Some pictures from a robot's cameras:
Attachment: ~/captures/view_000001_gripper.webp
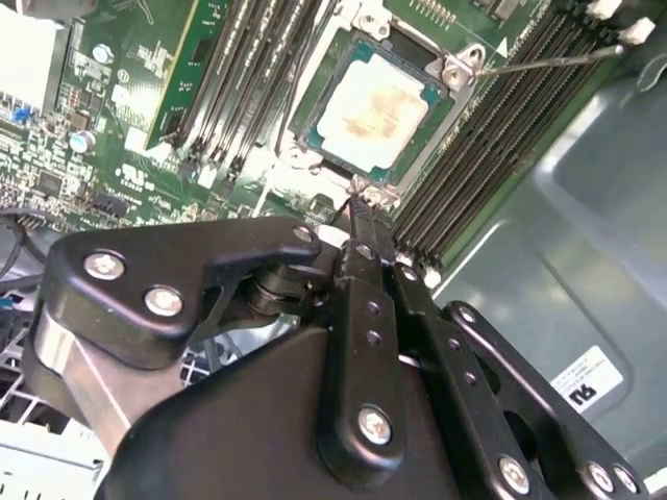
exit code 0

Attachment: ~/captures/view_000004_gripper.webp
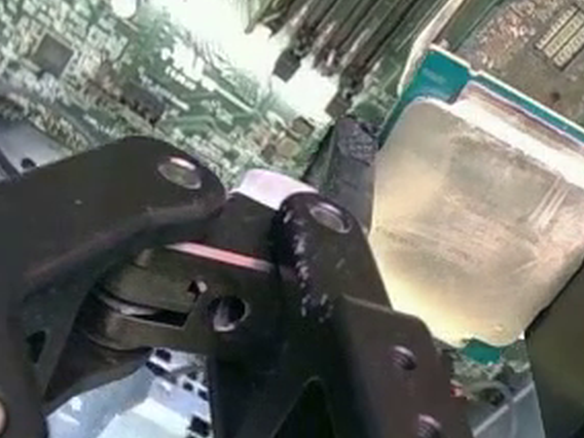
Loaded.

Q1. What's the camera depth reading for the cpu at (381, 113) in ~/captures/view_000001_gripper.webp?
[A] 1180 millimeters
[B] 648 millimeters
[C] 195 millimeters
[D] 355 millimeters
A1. [C]

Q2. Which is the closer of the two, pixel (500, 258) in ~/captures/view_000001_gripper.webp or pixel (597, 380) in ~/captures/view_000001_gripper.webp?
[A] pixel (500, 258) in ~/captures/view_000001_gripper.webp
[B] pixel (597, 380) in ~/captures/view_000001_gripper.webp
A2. [B]

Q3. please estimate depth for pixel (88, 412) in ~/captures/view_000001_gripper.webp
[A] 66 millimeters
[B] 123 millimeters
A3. [A]

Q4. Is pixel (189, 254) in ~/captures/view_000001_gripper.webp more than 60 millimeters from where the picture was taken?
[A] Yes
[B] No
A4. [A]

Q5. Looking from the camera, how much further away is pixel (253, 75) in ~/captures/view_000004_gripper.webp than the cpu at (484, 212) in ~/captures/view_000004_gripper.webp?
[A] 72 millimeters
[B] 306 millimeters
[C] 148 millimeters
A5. [C]

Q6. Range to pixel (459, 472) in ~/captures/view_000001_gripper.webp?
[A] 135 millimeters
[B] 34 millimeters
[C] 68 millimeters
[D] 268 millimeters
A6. [C]

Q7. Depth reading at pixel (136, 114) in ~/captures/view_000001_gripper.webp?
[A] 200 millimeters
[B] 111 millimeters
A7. [A]

